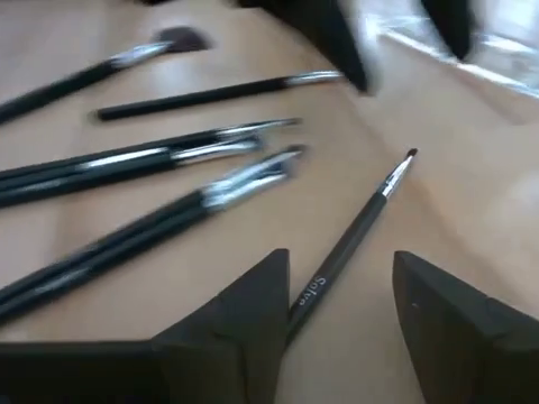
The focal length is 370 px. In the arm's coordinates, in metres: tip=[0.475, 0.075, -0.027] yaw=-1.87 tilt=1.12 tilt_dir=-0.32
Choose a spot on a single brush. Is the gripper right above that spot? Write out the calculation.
Single brush: at (325, 282)
Going straight down, the gripper lands at: (342, 289)
Offset right in the image ≈ -0.005 m
Offset up in the image ≈ 0.000 m
Image right, in the arm's axes = (cos(yaw), sin(yaw)) = (cos(-1.87), sin(-1.87)) = (-0.295, -0.956)
Image up, in the arm's axes = (-sin(yaw), cos(yaw)) = (0.956, -0.295)
Move = offset right × image right + offset up × image up = -0.005 × (-0.295, -0.956) + 0.000 × (0.956, -0.295) = (0.001, 0.005) m
New position = tip + move = (0.475, 0.075) + (0.001, 0.005) = (0.476, 0.080) m
Distance to move = √(0.001² + 0.005²) = 0.005 m
Lined up (within 0.02 m)? 0.005 < 0.02, so yes
